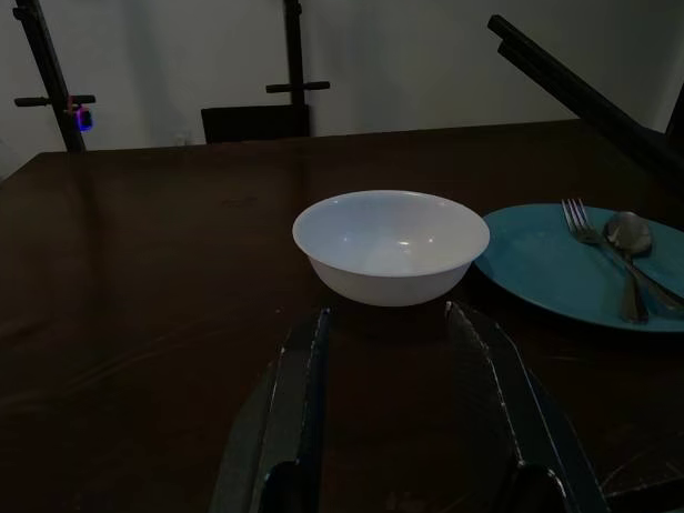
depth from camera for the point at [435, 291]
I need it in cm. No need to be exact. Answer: 31 cm
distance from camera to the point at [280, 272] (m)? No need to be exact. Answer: 0.38 m
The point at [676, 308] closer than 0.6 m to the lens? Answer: Yep
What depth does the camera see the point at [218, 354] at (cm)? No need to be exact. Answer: 30 cm
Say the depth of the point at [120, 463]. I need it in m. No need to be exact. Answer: 0.22 m
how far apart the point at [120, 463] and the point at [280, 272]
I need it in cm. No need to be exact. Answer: 19 cm
